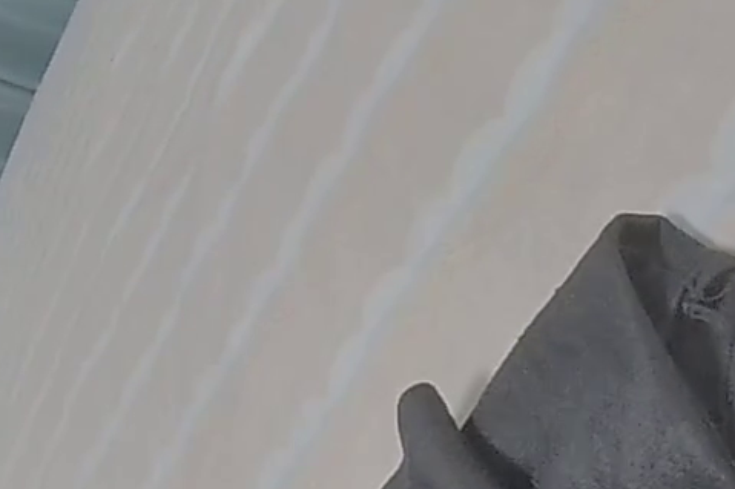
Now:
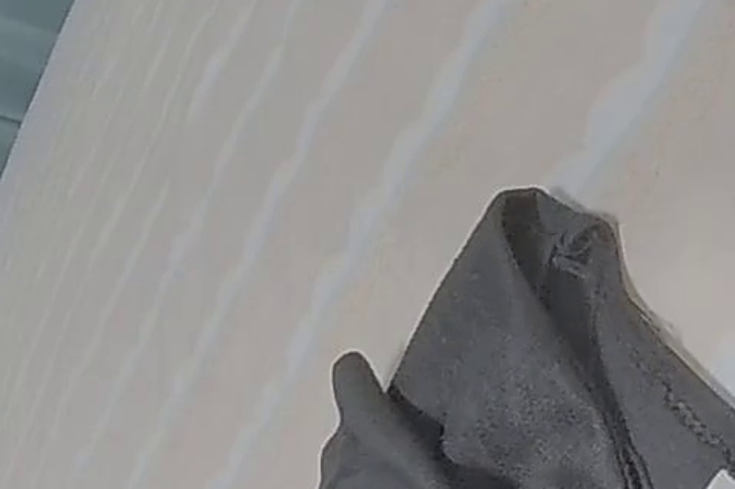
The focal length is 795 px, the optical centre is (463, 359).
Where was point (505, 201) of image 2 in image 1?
[622, 226]
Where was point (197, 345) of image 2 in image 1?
[224, 352]
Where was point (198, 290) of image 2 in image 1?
[227, 291]
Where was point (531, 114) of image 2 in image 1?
[642, 124]
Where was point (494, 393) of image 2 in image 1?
[607, 449]
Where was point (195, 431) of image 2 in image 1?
[221, 449]
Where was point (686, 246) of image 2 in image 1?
out of view
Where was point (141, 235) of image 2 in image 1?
[163, 223]
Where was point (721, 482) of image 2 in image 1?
out of view
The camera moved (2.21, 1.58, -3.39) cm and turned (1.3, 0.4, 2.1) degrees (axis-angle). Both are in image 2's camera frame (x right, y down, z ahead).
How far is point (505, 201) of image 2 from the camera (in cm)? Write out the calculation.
Match in image 1: (622, 226)
Lens distortion: small
Without the rotation = (622, 226) rotated by (-1.3, -0.4, -2.1) degrees = (611, 239)
Parallax in x = 611 - 505 = 106 px
Pixels from centre = 611 - 463 = 148 px
Depth = (focal length × move right - pixels from centre × move ahead) / parallax = (795 × 2.21 - 148 × (-3.39)) / 106 = (1756.95 - (-501.72)) / 106 = 2258.67 / 106 = 21.3 cm
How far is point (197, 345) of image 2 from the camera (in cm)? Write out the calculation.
Match in image 1: (224, 352)
Lens distortion: too large to triangulate
Depth ≈ 38.7 cm
